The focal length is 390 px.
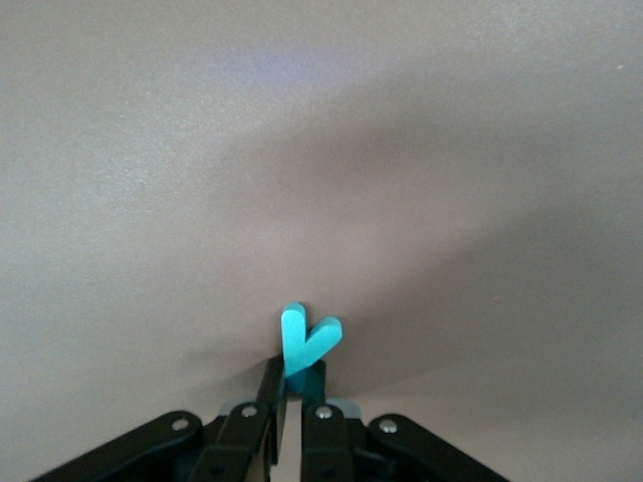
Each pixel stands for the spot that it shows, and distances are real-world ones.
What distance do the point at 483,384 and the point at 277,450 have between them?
0.086 m

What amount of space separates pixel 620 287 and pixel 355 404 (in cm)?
11.2

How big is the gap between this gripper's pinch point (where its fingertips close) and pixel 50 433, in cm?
11.1

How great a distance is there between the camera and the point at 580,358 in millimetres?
155

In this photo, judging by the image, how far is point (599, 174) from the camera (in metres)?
0.138

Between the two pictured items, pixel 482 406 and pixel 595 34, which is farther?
pixel 482 406

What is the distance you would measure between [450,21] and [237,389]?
159mm

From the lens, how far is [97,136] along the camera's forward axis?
139 mm

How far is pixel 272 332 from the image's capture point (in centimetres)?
15.5

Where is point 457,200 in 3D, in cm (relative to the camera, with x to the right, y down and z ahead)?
(4.9, -1.5, 14.1)

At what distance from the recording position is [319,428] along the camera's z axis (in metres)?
0.110

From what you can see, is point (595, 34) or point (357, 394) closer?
point (595, 34)

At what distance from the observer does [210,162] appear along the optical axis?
5.50 inches

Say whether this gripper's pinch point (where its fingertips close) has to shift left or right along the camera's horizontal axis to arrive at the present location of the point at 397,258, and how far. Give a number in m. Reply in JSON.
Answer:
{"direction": "right", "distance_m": 0.038}

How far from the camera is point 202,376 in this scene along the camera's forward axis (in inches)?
6.29

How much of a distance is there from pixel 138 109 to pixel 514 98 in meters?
0.131

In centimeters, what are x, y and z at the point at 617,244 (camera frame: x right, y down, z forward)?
(10.9, 0.1, 14.4)

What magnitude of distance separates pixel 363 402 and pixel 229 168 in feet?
0.354

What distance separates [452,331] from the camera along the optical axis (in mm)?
153

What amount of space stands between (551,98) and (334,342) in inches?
4.54

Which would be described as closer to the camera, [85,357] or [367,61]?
[367,61]

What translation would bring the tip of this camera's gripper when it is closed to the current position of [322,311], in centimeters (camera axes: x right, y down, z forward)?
(1.0, -3.3, -1.2)

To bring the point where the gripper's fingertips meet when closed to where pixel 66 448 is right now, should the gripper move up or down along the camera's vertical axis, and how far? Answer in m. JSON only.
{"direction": "down", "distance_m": 0.031}

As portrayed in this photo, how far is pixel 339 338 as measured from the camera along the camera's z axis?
0.479 ft

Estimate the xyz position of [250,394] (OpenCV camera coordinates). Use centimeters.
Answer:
(-3.0, 6.3, 16.1)
